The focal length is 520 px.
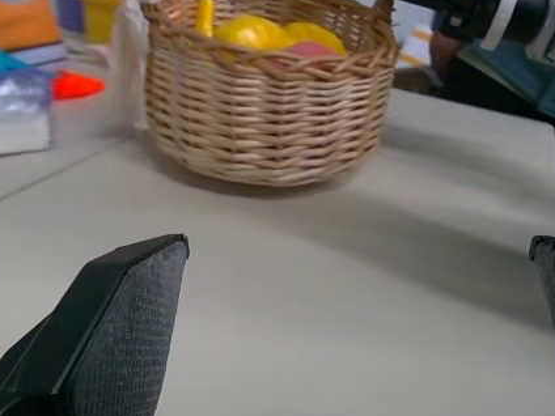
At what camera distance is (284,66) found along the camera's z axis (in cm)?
33.5

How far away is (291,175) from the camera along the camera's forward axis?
37.5cm

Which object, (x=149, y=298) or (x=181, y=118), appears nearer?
(x=149, y=298)

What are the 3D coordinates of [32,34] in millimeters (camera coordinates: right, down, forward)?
(-228, -162, 500)

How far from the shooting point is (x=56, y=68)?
0.523m

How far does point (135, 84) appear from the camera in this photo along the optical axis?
0.414m

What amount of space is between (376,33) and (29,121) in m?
0.279

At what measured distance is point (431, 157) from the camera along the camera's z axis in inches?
19.50

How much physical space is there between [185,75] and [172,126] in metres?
0.041

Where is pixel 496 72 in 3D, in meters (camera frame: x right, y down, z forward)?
(0.336, -0.209, 0.774)

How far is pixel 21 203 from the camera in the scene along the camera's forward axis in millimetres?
346

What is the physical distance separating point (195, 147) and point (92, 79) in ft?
0.841

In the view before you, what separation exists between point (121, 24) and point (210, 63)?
9.1cm

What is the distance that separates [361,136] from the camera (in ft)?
1.273

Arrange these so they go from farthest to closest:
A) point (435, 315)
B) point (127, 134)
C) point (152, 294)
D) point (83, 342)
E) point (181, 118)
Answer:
point (127, 134) > point (181, 118) > point (435, 315) > point (152, 294) > point (83, 342)

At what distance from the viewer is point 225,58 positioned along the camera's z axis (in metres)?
0.334

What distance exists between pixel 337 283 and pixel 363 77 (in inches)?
5.91

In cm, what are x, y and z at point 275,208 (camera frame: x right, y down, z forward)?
(-0.1, 0.1, 37.0)

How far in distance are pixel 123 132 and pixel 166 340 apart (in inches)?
15.61

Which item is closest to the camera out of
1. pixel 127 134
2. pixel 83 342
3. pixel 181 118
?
pixel 83 342

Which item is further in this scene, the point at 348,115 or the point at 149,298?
the point at 348,115

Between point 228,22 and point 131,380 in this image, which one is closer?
point 131,380

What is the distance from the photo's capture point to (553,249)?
92 millimetres
